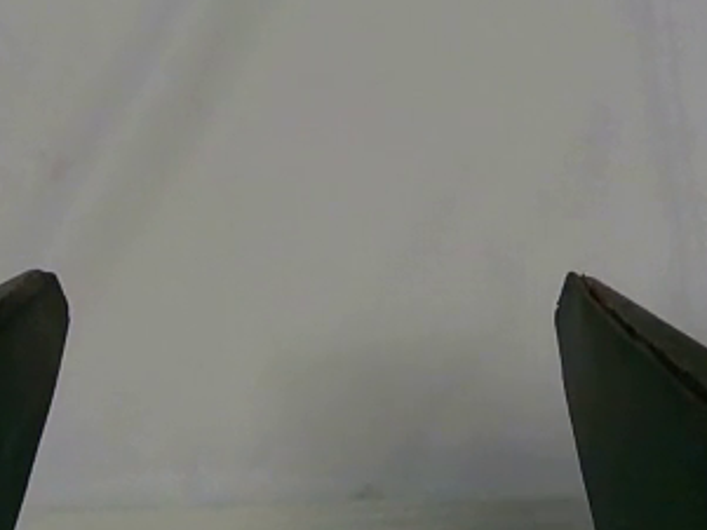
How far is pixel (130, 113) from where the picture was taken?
approx. 0.281 m
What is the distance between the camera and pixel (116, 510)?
approx. 0.284 m
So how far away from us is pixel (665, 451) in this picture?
approx. 0.105 m
